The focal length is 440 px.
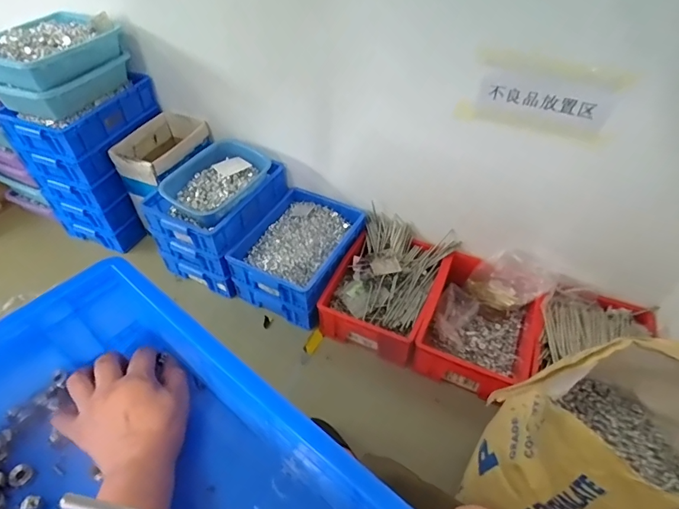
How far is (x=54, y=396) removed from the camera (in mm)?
447

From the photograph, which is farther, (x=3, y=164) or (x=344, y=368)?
(x=3, y=164)

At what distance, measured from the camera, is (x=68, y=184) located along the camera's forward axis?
4.995 feet

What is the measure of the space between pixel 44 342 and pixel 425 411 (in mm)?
1072

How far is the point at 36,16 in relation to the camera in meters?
1.507

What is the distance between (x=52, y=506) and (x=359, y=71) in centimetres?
119.0

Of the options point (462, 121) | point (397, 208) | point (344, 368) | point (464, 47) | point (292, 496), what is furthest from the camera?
point (397, 208)

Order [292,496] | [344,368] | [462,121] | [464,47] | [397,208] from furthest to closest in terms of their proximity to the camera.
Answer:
[397,208], [344,368], [462,121], [464,47], [292,496]

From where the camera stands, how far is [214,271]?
57.90 inches

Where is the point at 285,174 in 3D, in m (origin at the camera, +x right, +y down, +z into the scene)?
(-0.202, -0.298, 1.624)

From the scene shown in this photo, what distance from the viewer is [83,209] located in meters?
1.593

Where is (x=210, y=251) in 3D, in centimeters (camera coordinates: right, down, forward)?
(-41.1, -1.0, 139.4)

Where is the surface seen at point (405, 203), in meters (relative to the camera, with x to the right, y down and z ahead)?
(0.233, -0.180, 1.532)

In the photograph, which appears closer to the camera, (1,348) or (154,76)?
(1,348)

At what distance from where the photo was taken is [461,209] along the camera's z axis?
145.3cm

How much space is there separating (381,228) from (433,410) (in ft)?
2.064

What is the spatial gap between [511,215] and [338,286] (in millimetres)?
611

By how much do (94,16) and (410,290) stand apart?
4.576 ft

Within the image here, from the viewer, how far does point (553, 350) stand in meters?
1.210

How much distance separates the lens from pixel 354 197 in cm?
160.2

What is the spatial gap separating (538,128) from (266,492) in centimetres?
103.3

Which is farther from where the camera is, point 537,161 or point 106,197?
point 106,197

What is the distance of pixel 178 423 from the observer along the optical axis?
0.405 metres
